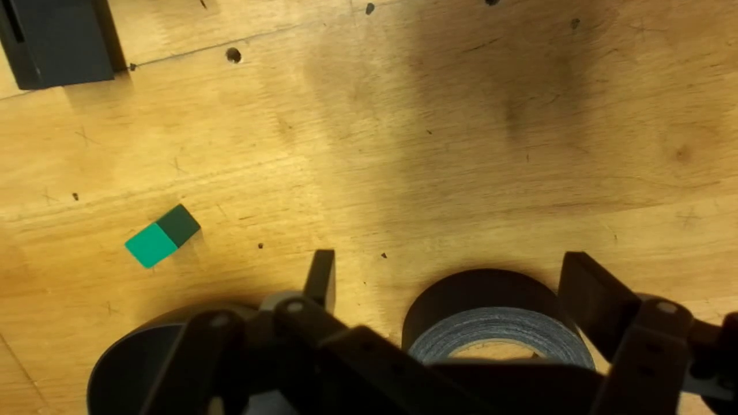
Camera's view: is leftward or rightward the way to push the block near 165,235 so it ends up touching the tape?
Rightward
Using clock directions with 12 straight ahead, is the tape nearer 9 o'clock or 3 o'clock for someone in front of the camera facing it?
9 o'clock
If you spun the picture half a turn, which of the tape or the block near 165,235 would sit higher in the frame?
The tape
